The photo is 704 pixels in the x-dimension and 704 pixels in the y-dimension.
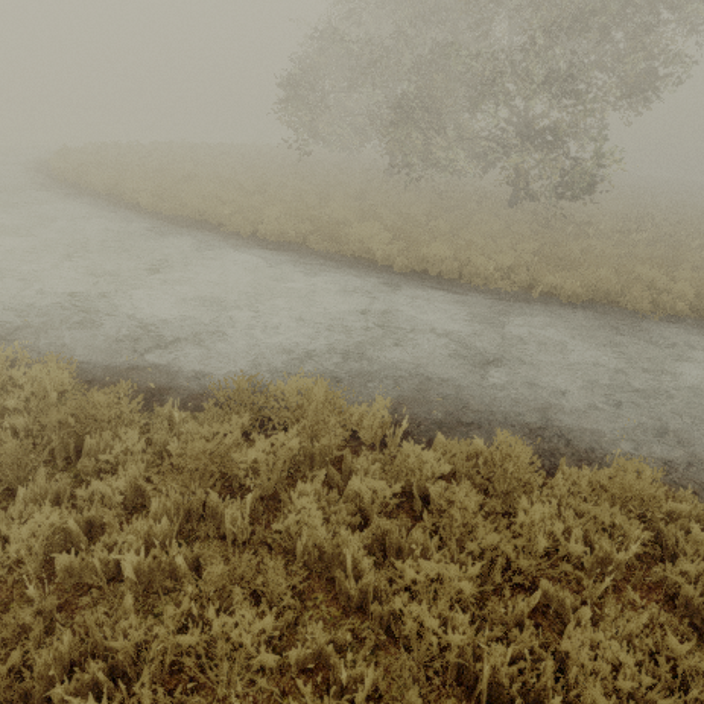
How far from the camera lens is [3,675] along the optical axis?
2738 mm

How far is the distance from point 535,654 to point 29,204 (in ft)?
52.5

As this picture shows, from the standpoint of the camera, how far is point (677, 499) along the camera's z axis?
17.3 ft

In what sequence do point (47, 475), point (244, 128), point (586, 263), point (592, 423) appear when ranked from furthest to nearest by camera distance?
1. point (244, 128)
2. point (586, 263)
3. point (592, 423)
4. point (47, 475)

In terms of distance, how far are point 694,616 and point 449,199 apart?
16.2 meters

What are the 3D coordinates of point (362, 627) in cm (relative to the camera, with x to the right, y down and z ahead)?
(7, 192, 368)

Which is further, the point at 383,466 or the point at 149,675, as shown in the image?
the point at 383,466

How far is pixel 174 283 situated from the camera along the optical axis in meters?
9.49

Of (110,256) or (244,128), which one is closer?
(110,256)

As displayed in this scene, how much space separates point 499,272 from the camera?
11305 mm

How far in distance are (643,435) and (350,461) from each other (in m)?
4.09

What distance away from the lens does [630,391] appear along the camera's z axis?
7.55m

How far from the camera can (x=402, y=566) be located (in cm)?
361

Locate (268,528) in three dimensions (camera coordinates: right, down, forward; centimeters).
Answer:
(-72, 148, 432)

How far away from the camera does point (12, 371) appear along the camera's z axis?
4.83 meters

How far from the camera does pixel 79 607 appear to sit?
11.5 ft

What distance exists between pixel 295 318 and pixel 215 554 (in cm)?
530

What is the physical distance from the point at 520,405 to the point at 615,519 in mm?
2449

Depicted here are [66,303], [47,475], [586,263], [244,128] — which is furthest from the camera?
[244,128]

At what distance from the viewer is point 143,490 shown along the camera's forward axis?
4261mm

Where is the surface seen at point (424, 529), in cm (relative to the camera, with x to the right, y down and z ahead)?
(60, 145, 426)

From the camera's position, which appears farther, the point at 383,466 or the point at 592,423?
the point at 592,423

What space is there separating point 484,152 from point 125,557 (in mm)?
18448
